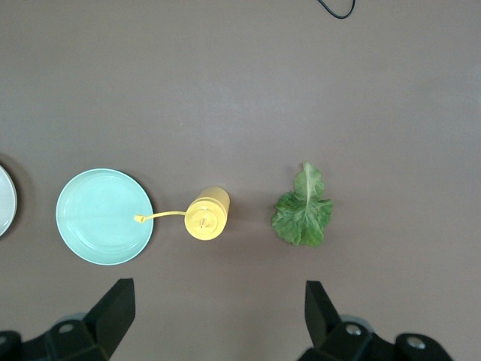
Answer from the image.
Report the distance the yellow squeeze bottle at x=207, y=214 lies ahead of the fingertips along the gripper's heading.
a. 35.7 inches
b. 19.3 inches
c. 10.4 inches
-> c
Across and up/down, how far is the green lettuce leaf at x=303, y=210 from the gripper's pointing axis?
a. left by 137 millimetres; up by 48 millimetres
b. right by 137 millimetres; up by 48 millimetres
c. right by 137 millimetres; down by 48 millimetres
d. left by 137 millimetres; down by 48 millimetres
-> c
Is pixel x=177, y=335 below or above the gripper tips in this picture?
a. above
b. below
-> b
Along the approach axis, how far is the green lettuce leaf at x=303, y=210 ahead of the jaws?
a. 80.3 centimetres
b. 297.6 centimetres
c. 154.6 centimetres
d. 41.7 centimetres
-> d
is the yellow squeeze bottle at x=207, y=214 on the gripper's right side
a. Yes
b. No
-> b
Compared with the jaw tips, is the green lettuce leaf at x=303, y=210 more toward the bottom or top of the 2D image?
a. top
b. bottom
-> a
